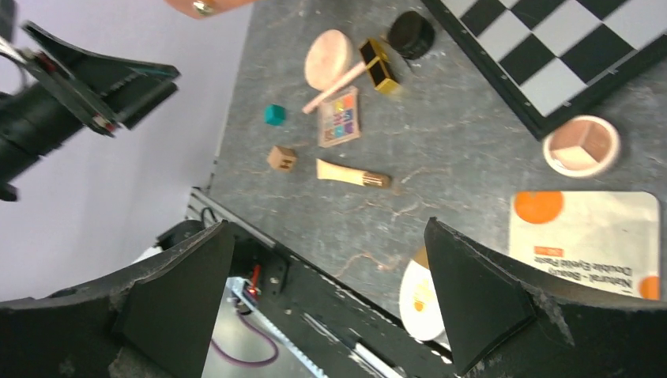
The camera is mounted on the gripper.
Work out which of the point at x=199, y=237 and the point at x=74, y=116 is closer to the camera. Tell me briefly. The point at x=199, y=237.
the white-orange sachet at x=586, y=237 further than 100 millimeters from cam
Return a boolean. true
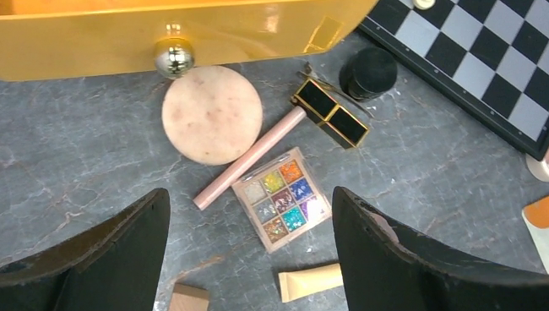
Work out which of the black-gold case at x=331, y=112 and the wooden cube at x=187, y=310 is closer to the camera. Tell me briefly. The wooden cube.
the multicolour eyeshadow palette at x=282, y=198 further than 600 millimeters from cam
Return a boolean. false
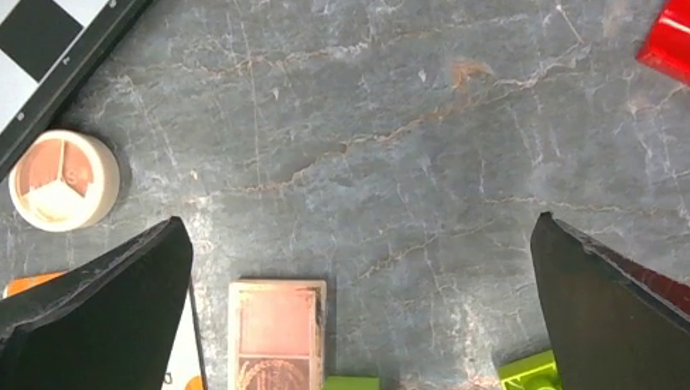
the point at x=211, y=185 further than 200 millimeters from cam
Return a boolean. true
